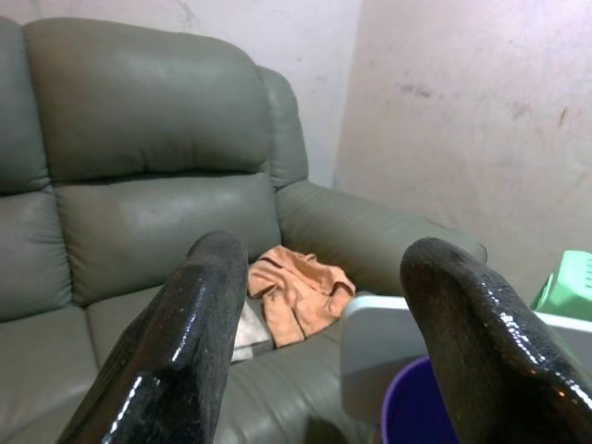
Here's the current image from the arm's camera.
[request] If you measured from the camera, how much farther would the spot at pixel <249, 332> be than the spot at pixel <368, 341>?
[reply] about 22.1 centimetres
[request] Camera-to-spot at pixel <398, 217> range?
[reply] about 92.8 centimetres
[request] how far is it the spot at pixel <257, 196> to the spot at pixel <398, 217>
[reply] about 36.6 centimetres
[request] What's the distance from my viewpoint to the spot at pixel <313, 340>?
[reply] about 72.5 centimetres
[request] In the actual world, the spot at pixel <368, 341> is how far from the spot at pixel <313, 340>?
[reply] about 24.0 centimetres
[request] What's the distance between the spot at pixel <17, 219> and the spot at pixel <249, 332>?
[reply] about 54.1 centimetres
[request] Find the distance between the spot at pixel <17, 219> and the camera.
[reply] about 77.8 centimetres
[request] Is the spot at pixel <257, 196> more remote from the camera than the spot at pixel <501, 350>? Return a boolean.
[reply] true
